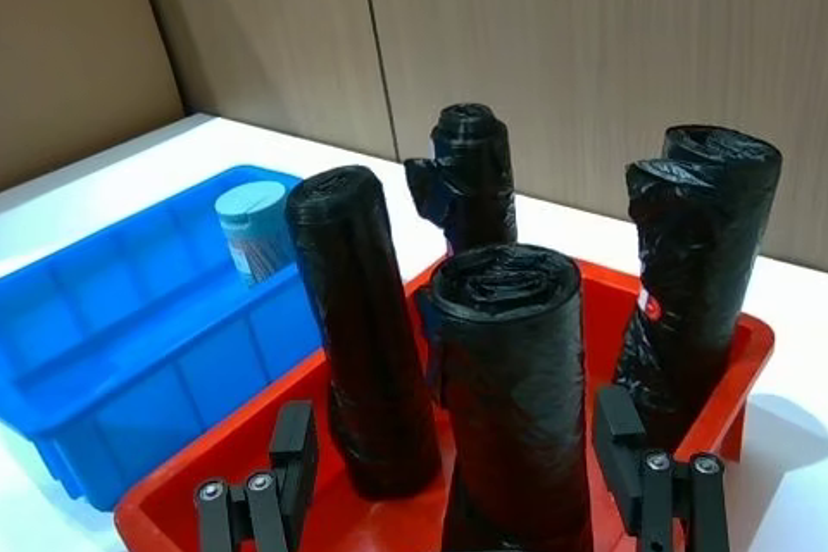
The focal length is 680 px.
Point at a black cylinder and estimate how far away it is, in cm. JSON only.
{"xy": [382, 414], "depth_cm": 30.6}
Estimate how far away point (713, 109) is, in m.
0.46
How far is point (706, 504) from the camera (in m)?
0.13
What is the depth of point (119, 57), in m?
0.86
